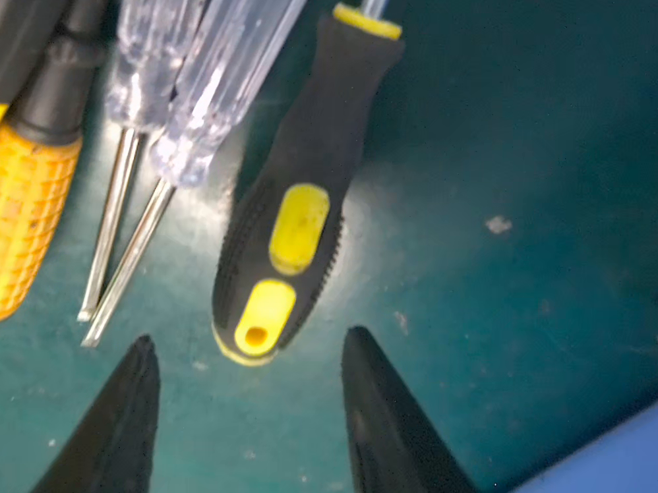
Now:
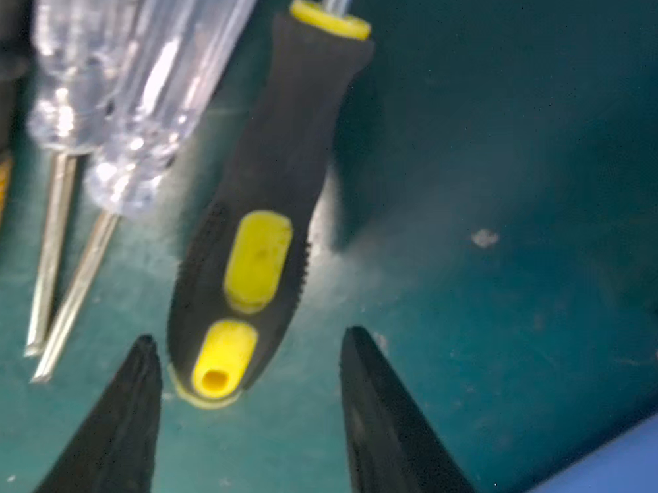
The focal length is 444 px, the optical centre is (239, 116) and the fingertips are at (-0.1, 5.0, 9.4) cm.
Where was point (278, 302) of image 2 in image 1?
[315, 267]
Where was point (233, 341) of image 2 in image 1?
[274, 300]
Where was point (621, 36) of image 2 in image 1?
[624, 44]
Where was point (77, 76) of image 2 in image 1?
[149, 64]
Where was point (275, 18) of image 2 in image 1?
[320, 20]
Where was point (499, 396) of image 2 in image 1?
[510, 378]
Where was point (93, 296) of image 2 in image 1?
[141, 267]
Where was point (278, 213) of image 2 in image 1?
[318, 186]
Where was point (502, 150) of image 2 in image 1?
[517, 145]
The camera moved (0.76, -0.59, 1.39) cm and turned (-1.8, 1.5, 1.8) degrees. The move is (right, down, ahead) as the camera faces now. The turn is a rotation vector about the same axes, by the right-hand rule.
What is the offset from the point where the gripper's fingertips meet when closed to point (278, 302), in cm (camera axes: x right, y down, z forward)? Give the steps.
Same point in image 1: (315, 267)
Lens distortion: small
Without the rotation = (315, 267) rotated by (1.8, -1.5, -1.8) degrees = (307, 249)
Shift in y = 249 - 302 = -53 px
Pixels from centre = 249 - 116 = 133 px
Depth = (focal length × move down - pixels from centre × move ahead) / shift = (444 × (-0.59) - 133 × 1.39) / (-53) = (-261.96 - 184.87) / (-53) = -446.83 / (-53) = 8.4 cm
Right of the camera ≈ 0.7 cm
Down from the camera ≈ 3.3 cm
Offset = (right, down, depth) - fingertips = (0.7, 3.3, 8.4) - (-0.1, 5.0, 9.4) = (0.8, -1.7, -1.0) cm
Between the fingers? no
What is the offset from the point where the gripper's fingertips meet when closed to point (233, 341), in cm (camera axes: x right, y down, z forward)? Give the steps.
Same point in image 1: (274, 300)
Lens distortion: small
Without the rotation = (274, 300) rotated by (1.8, -1.5, -1.8) degrees = (267, 283)
Shift in y = 283 - 341 = -58 px
Pixels from centre = 283 - 116 = 167 px
Depth = (focal length × move down - pixels from centre × move ahead) / shift = (444 × (-0.59) - 167 × 1.39) / (-58) = (-261.96 - 232.13) / (-58) = -494.09 / (-58) = 8.5 cm
Right of the camera ≈ -0.1 cm
Down from the camera ≈ 4.1 cm
Offset = (right, down, depth) - fingertips = (-0.1, 4.1, 8.5) - (-0.1, 5.0, 9.4) = (0.0, -0.9, -0.9) cm
Between the fingers? maybe
